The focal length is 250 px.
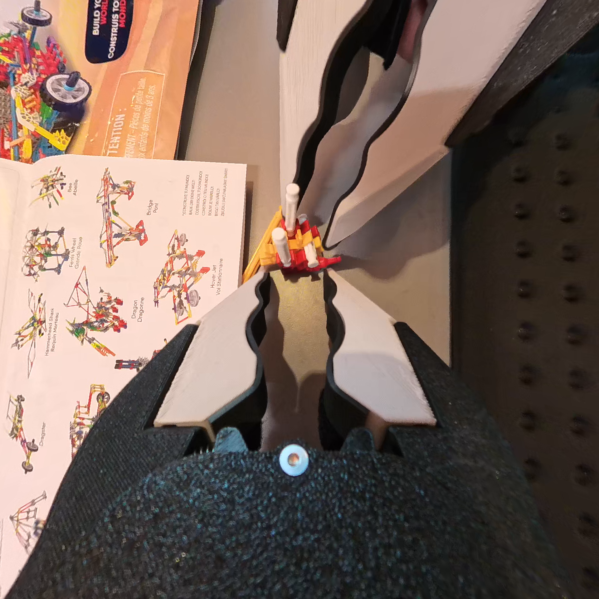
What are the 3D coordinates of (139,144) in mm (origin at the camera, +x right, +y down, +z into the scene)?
(-99, -96, 155)

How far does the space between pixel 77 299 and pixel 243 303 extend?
0.11m

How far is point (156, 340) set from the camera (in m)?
0.14

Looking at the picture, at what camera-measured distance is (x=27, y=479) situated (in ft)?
0.44

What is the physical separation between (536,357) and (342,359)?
116 mm

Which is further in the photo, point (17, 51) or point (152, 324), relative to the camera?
point (17, 51)

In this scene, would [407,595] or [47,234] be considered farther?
[47,234]

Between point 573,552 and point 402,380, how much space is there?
0.14 meters

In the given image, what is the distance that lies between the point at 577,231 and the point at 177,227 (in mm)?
219

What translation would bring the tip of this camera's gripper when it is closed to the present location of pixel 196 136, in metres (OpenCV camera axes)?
(-0.071, -0.096, 0.020)

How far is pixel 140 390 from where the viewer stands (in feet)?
0.23

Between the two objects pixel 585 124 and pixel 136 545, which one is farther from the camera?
pixel 585 124

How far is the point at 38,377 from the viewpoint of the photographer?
0.461ft

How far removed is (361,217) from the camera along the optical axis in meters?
0.11

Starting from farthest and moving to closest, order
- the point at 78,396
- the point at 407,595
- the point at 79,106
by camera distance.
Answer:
1. the point at 79,106
2. the point at 78,396
3. the point at 407,595

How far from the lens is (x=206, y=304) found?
5.57 inches

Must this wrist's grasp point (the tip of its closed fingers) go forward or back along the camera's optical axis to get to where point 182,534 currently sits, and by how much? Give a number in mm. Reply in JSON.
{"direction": "back", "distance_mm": 110}

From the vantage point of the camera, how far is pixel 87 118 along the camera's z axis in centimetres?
16.3

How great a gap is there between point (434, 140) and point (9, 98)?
0.28 meters

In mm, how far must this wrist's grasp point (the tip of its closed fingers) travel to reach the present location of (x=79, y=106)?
186

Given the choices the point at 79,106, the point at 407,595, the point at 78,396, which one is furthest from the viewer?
the point at 79,106

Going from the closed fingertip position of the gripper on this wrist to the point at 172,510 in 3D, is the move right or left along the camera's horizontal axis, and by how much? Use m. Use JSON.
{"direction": "left", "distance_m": 0.023}

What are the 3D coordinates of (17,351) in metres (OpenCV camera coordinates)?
(-0.163, 0.030, 0.145)

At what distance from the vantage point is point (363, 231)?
15.9 cm

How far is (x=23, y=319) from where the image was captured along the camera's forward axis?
0.480 feet

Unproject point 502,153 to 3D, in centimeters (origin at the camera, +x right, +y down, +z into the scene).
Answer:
(11.5, -8.3, 14.2)

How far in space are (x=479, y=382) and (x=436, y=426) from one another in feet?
0.30
